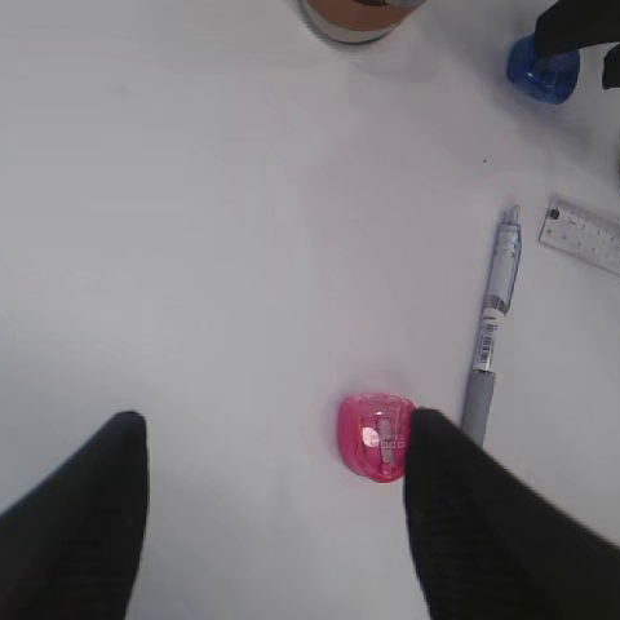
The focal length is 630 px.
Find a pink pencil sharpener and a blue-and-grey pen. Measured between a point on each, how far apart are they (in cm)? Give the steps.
Pink pencil sharpener: at (373, 420), depth ≈ 30.3 cm
Blue-and-grey pen: at (505, 258), depth ≈ 34.5 cm
Gap in the image plane ≈ 11.1 cm
Depth gap = 34.5 - 30.3 = 4.2 cm
Straight-line distance = √(gap in the image plane² + depth gap²) = √(11.1² + 4.2²) = 11.9 cm
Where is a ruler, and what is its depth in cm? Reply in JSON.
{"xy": [574, 231], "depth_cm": 37.0}
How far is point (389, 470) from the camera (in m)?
0.302
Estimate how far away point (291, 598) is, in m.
0.298
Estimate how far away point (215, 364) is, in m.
0.297
